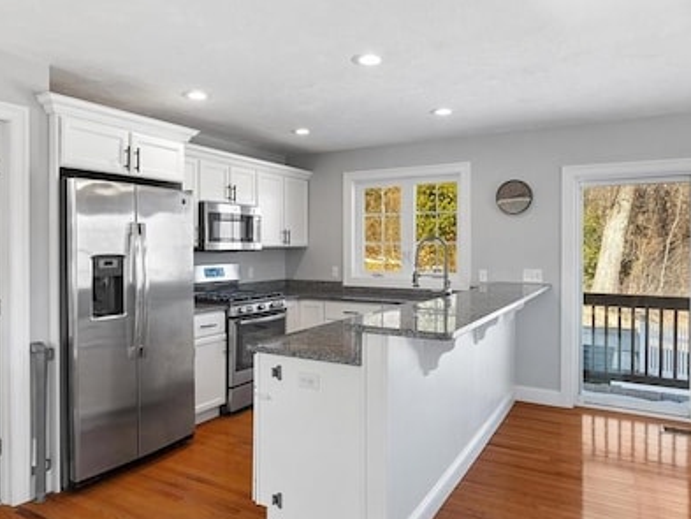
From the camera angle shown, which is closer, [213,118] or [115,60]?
[115,60]

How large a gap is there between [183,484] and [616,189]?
13.1 ft

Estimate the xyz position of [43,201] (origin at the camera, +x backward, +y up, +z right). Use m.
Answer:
(-2.81, 0.31, -1.63)

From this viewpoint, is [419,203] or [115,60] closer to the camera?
[115,60]

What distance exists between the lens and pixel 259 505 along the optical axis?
280 centimetres

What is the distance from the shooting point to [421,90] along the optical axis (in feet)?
11.4

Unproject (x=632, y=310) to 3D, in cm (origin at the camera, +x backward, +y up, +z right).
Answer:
(-486, -45, 254)

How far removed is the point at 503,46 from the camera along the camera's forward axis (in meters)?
2.72

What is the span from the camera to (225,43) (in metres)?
2.63

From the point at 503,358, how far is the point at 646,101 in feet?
6.90

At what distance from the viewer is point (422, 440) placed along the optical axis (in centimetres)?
260

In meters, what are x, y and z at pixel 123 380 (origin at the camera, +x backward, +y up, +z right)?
(-3.13, -0.72, -1.31)

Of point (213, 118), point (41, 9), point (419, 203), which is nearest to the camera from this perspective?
point (41, 9)

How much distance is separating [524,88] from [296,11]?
180 centimetres

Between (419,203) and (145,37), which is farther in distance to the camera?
(419,203)

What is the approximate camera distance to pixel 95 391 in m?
2.98

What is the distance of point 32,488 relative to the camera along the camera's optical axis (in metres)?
2.83

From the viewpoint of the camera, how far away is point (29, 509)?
2738 mm

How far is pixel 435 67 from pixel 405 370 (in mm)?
1722

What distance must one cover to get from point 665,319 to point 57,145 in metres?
4.87

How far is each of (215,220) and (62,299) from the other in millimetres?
1672

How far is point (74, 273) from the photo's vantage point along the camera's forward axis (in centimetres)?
284

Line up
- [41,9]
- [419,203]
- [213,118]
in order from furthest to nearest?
[419,203] > [213,118] > [41,9]
